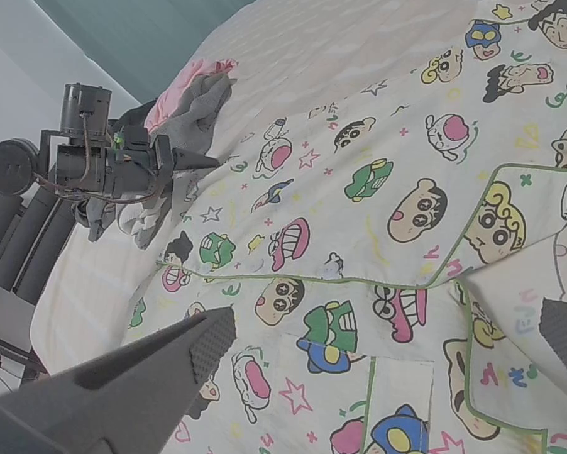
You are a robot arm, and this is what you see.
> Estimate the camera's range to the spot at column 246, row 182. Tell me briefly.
From the viewpoint of this photo, the spot at column 246, row 182 is 402 mm away.
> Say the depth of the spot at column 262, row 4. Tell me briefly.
Along the camera's viewing axis, the spot at column 262, row 4 is 1100 mm out.
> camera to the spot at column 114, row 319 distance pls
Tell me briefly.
Along the camera's viewing axis, the spot at column 114, row 319 is 495 mm out.
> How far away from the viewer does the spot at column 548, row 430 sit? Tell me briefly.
The camera is separated from the spot at column 548, row 430 by 108 mm.
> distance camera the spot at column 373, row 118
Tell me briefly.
The estimated depth of the spot at column 373, row 118 from the camera is 301 mm.
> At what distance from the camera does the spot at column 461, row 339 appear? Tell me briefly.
From the viewpoint of this photo, the spot at column 461, row 339 is 159 mm away.
